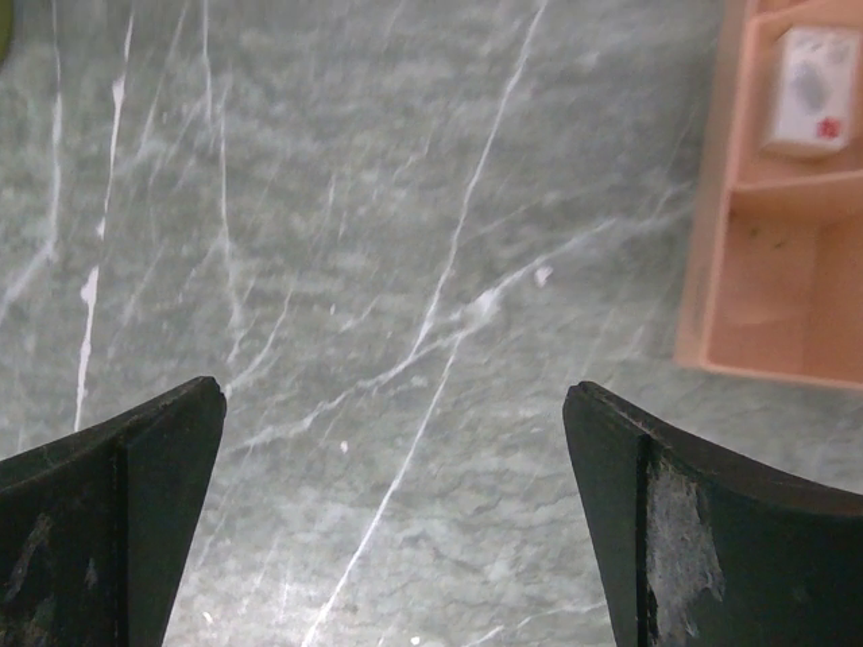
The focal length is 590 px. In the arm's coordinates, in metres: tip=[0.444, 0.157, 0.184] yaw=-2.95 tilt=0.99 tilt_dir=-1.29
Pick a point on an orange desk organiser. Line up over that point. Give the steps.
Orange desk organiser: pixel (827, 235)
Where the gripper would land: (449, 390)
Offset right in the image ≈ 0.188 m
Offset up in the image ≈ 0.075 m
Image right, in the arm's axes = (cos(yaw), sin(yaw)) = (cos(-2.95), sin(-2.95)) = (-0.982, -0.190)
Image up, in the arm's axes = (-sin(yaw), cos(yaw)) = (0.190, -0.982)
Move = offset right × image right + offset up × image up = 0.188 × (-0.982, -0.190) + 0.075 × (0.190, -0.982) = (-0.170, -0.109) m
Target = tip + move = (0.444, 0.157) + (-0.170, -0.109) = (0.274, 0.048) m
Distance to move = √((-0.170)² + (-0.109)²) = 0.202 m
Lined up before moving (within 0.02 m)? 0.202 ≥ 0.02, so no
